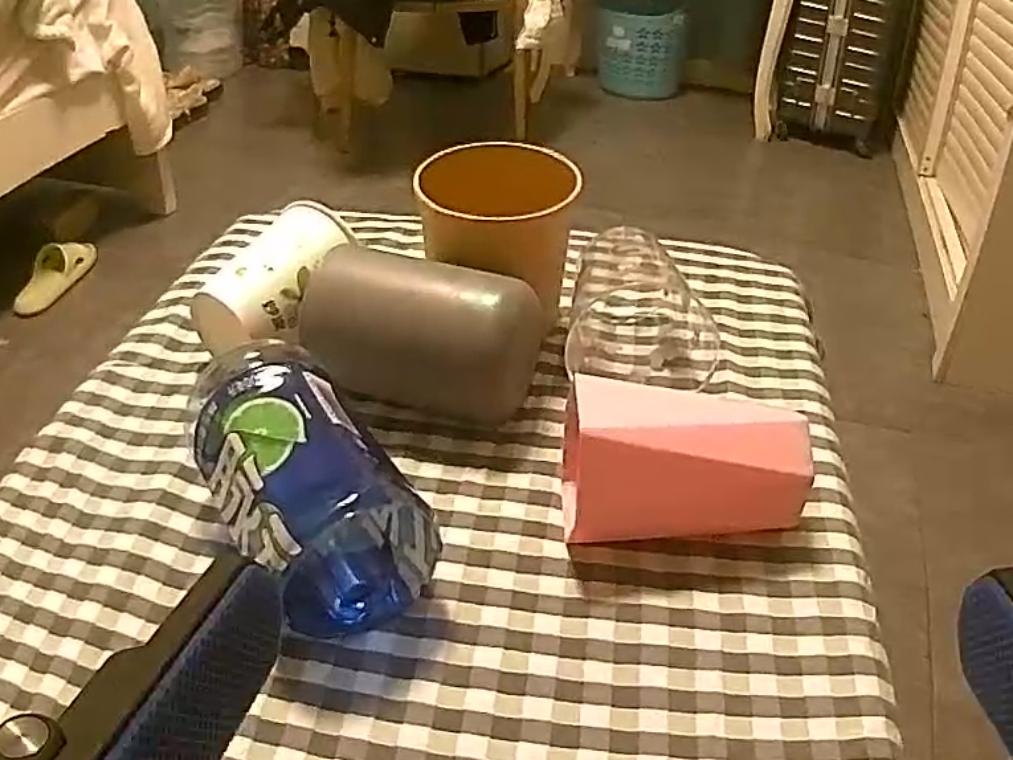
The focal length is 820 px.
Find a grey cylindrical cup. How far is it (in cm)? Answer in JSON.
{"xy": [421, 334], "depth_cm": 35.4}
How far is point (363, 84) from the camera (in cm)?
197.8
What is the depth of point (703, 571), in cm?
32.2
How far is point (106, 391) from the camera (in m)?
0.37
